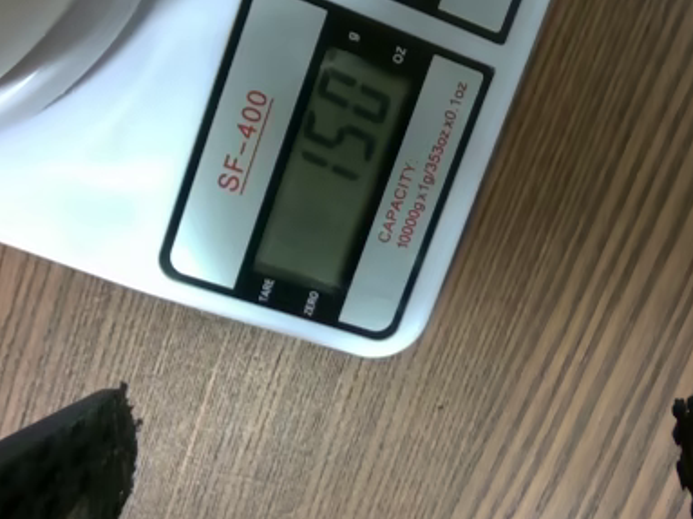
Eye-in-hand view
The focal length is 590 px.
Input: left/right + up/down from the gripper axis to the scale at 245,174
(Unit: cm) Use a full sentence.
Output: The in-plane displacement from the gripper axis to the scale at 245,174 amounts to 3.8 cm left and 2.5 cm up.
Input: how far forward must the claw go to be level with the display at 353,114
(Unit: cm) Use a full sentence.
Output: The gripper's remaining advance to be level with the display at 353,114 is 5.5 cm.
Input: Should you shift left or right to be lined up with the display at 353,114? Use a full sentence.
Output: With respect to the fingers, the display at 353,114 is located on the left.
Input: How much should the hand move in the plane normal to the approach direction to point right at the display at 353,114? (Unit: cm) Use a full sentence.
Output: The sideways and vertical offset from the gripper's axis to the display at 353,114 is 1.4 cm left and 3.6 cm up.
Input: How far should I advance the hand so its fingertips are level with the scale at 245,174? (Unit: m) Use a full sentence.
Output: Counting only the direction the gripper points, the scale at 245,174 is ahead of the jaw tips by 0.048 m.
